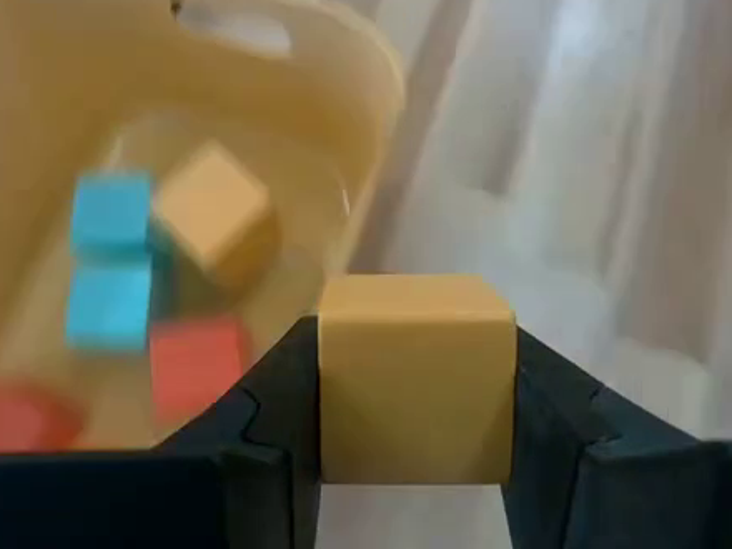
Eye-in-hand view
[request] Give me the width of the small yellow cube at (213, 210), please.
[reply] 1.9 inches
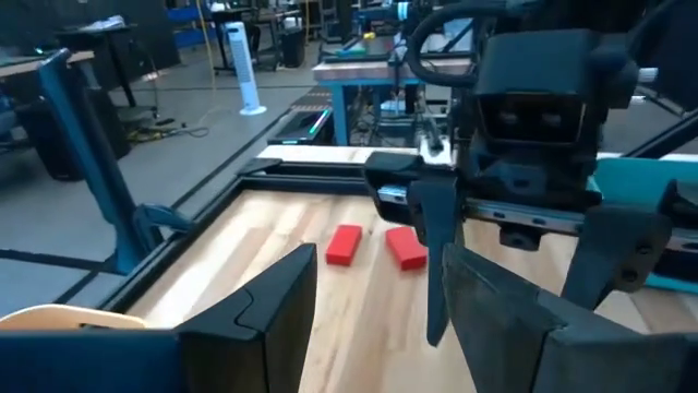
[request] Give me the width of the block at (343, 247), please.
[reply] 1.3 inches
